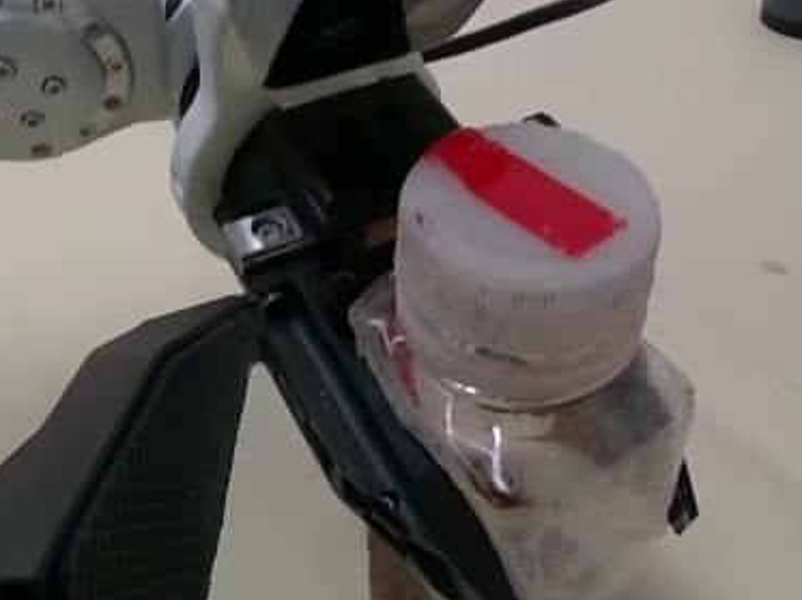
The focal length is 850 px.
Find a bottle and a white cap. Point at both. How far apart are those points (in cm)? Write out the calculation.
Bottle: pixel (506, 349), depth ≈ 12.0 cm
White cap: pixel (525, 310), depth ≈ 11.6 cm
Gap across the image ≈ 0.6 cm
Depth gap = 12.0 − 11.6 = 0.4 cm
Distance = √(gap across the image² + depth gap²) = √(0.6² + 0.4²) = 0.7 cm
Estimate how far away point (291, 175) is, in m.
0.165
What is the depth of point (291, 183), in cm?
16.5
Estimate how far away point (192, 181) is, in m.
0.187
